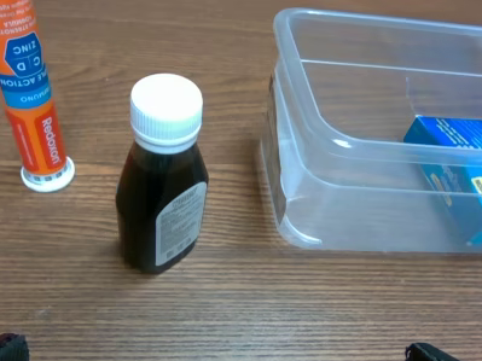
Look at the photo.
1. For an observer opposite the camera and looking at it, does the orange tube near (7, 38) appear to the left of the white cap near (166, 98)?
no
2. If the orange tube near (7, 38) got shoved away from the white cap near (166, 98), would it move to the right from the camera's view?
no
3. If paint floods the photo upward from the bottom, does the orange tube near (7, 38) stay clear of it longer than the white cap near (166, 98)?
yes
